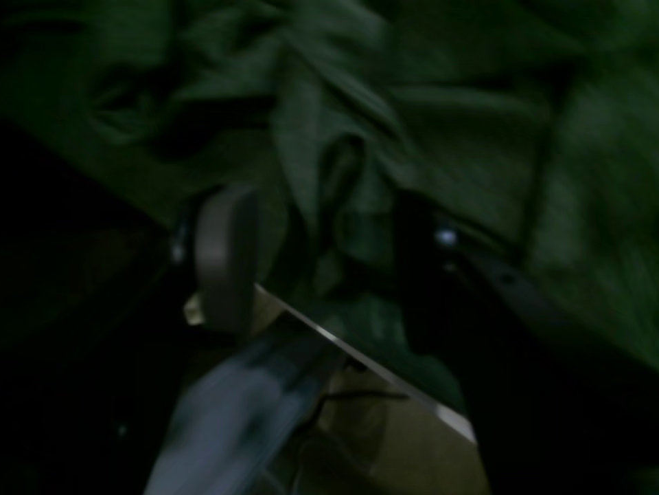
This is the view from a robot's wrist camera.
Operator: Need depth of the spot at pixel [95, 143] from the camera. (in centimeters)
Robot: 23.6
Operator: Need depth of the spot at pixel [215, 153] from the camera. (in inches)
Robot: 8.1
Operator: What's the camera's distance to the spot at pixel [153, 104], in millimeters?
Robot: 200
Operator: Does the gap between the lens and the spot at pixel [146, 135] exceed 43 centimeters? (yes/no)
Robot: No.
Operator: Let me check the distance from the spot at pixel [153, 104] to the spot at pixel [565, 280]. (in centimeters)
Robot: 21.5
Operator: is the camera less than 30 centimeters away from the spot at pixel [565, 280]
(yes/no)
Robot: Yes.
